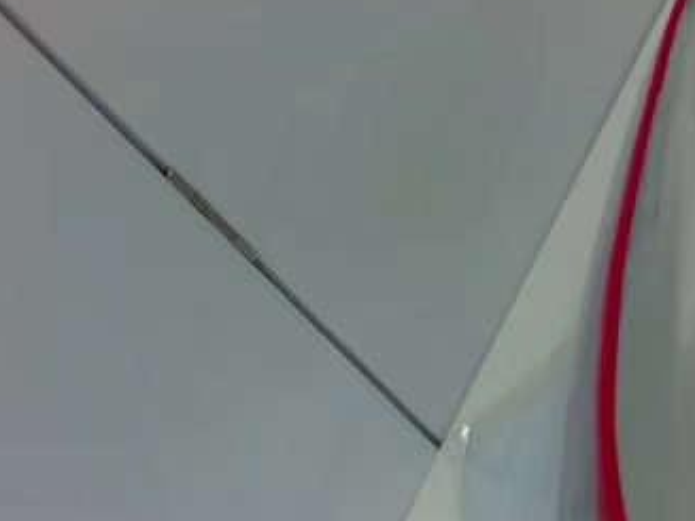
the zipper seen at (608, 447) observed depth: 443 mm
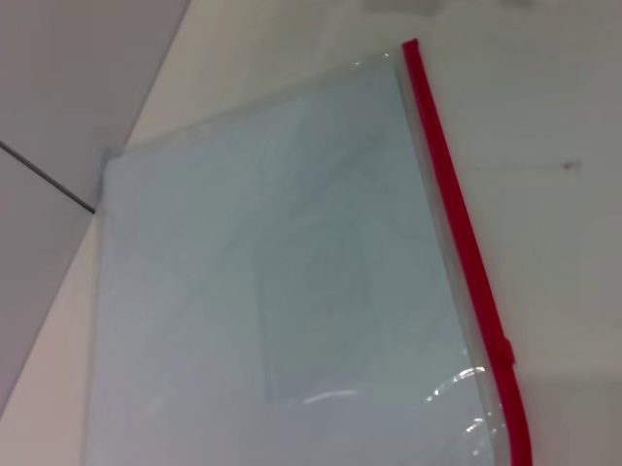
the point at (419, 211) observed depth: 315 mm
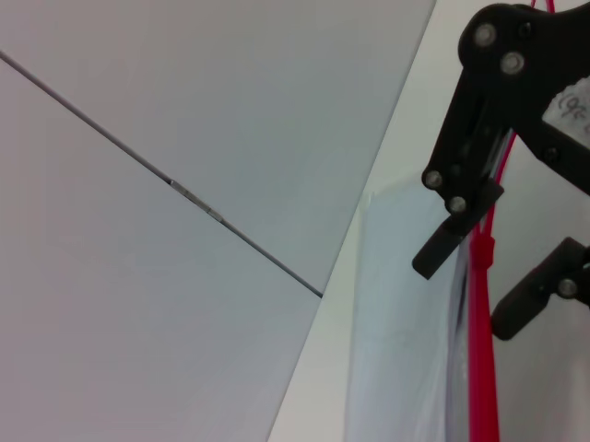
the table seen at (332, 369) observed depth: 401 mm
